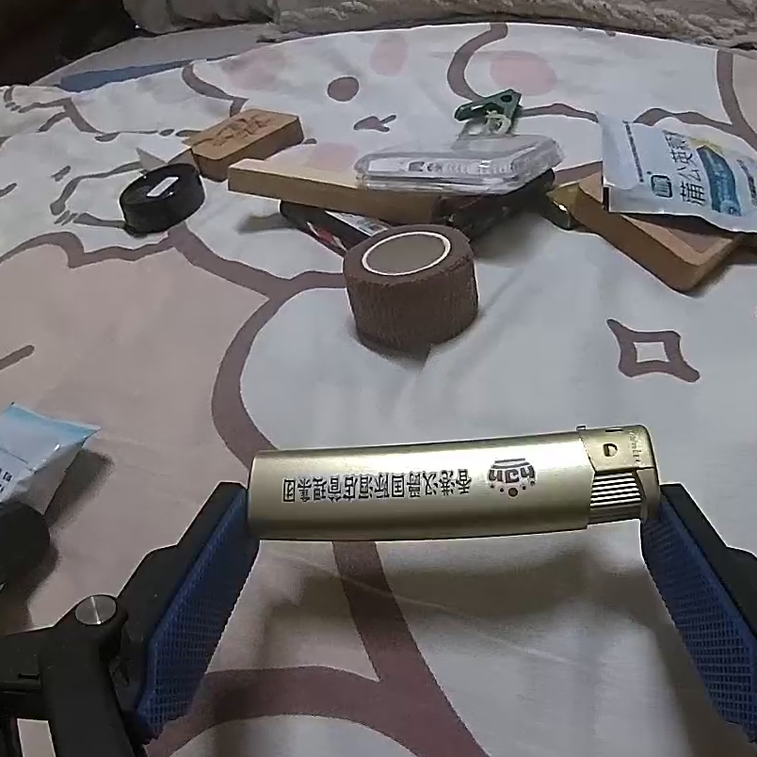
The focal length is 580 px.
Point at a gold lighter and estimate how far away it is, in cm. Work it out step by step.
Position in the image: (554, 481)
Edge pixels: (449, 443), (456, 537)
Span in the image = sqrt((456 - 449)**2 + (537 - 443)**2) = 94 px
Actual span ~ 1.8 cm
Distance = focal length * actual span / span in the image = 580 * 1.8 / 94 = 11.1 cm
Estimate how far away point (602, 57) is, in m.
0.352
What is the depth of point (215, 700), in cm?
10.1
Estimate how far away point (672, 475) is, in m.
0.139
